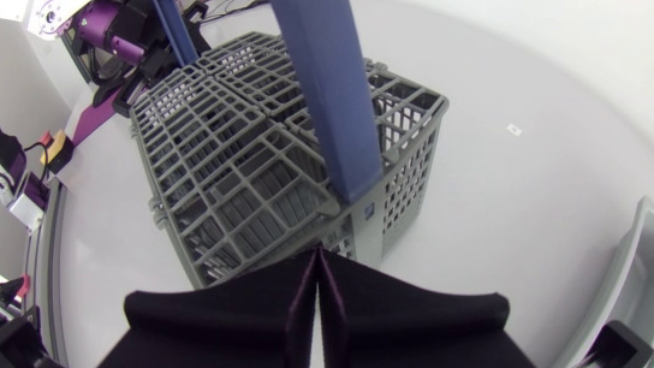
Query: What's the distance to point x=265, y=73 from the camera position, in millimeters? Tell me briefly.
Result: I'd say 170 mm.
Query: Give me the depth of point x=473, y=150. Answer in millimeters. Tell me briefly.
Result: Around 261 mm.
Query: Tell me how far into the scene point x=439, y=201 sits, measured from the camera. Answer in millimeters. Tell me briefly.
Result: I'd say 232 mm.
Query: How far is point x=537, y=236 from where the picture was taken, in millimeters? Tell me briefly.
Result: Roughly 191 mm.
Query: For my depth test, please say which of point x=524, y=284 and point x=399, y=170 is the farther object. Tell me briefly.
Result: The more distant is point x=524, y=284.
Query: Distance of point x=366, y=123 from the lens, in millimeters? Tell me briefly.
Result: 94 mm from the camera.
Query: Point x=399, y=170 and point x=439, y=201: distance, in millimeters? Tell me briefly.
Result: roughly 123 mm
